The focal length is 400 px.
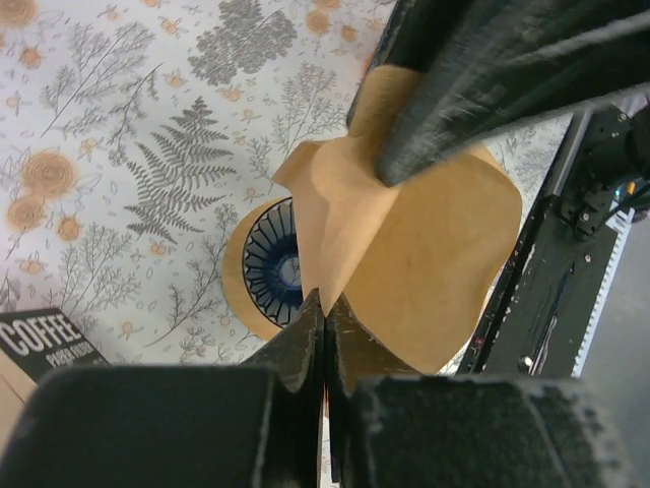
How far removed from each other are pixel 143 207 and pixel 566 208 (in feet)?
1.66

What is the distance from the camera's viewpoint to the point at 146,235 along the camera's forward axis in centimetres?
38.8

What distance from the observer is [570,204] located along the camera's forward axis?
51.5 cm

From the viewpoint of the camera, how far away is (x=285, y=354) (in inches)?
3.34

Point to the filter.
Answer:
[427,255]

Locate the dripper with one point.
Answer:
(266, 266)

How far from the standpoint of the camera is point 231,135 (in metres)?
0.42

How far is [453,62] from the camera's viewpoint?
0.09 m

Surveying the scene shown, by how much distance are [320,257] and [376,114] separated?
45mm

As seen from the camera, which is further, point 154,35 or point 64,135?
point 154,35

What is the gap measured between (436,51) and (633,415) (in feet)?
1.99

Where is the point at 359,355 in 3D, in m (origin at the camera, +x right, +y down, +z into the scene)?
(0.006, 0.023, 0.084)

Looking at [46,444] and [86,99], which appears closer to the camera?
[46,444]

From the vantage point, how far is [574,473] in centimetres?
2.9

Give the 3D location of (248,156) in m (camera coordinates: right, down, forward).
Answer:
(-0.089, -0.095, 0.426)

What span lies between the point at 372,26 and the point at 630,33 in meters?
0.46

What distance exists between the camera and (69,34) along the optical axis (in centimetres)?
39.6

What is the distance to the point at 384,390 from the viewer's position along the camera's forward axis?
0.03m

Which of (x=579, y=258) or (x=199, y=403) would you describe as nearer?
(x=199, y=403)
